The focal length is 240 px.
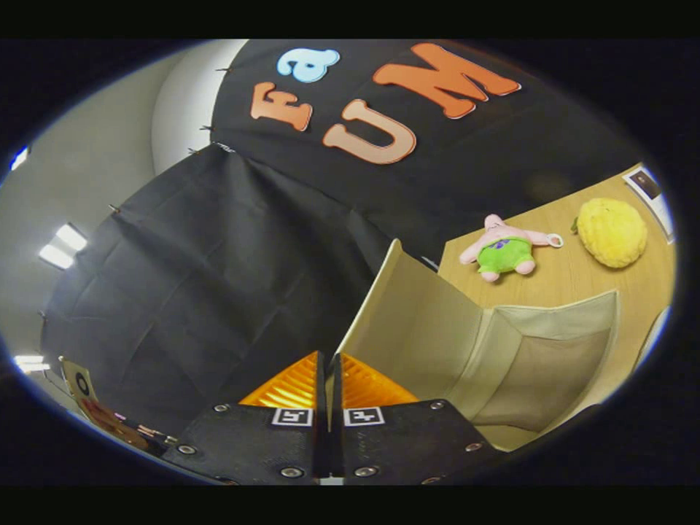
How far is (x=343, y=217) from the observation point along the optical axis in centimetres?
101.7

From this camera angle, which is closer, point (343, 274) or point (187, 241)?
point (187, 241)

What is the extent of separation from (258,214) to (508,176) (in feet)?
2.937

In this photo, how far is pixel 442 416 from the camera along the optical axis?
0.064 metres

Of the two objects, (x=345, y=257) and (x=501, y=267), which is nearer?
(x=501, y=267)

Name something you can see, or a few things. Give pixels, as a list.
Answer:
- beige fabric storage box (541, 364)

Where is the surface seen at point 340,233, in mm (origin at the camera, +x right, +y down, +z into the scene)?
(-38, -143, 1022)

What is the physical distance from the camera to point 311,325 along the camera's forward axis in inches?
32.90

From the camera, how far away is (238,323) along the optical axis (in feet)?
2.321

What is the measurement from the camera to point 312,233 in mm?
971

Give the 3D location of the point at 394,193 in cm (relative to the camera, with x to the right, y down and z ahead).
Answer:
(17.1, -29.7, 85.5)

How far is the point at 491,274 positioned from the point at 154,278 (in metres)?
0.970

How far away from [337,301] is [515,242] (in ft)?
2.229

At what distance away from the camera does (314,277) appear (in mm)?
895

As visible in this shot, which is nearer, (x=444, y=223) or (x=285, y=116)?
(x=285, y=116)

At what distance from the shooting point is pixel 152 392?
1.532ft

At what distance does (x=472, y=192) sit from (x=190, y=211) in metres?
1.003

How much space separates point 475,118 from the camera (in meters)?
0.480
